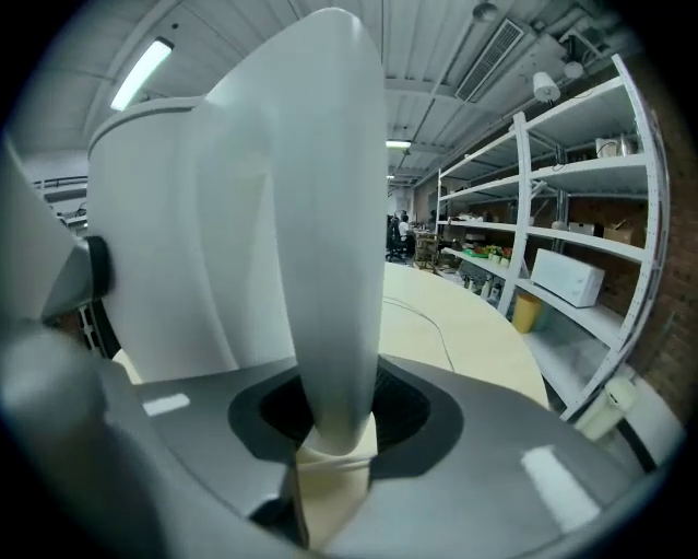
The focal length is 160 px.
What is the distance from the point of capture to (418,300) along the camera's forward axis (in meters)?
0.385

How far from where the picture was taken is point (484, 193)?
1.569 metres

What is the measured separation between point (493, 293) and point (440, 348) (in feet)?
6.544

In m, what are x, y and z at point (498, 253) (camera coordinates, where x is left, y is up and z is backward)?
(-1.686, 0.290, -1.475)

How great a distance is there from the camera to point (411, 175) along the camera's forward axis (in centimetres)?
419.4

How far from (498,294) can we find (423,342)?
197.1 centimetres

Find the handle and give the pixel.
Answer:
(332, 220)

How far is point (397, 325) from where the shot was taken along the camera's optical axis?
0.292m

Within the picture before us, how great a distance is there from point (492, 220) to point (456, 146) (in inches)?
109.23

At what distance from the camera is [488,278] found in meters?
1.524

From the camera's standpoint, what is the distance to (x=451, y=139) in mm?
2495

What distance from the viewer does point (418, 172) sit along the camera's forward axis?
4.109 meters

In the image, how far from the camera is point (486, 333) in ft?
0.789

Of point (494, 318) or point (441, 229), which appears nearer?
point (494, 318)

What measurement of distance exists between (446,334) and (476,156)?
2394mm

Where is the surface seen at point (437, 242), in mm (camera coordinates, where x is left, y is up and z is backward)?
(-1576, 659, -2701)
